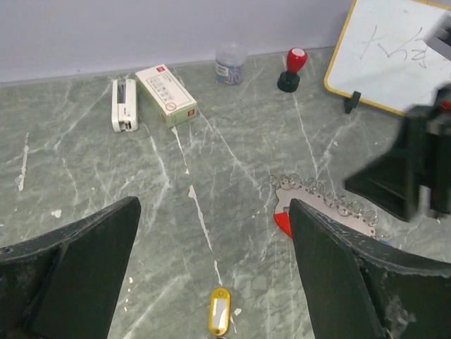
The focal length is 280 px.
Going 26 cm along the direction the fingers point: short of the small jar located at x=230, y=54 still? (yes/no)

yes

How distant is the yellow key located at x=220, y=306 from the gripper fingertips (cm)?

21

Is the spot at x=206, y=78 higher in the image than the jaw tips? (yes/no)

yes

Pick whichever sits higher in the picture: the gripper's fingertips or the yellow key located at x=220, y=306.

the gripper's fingertips

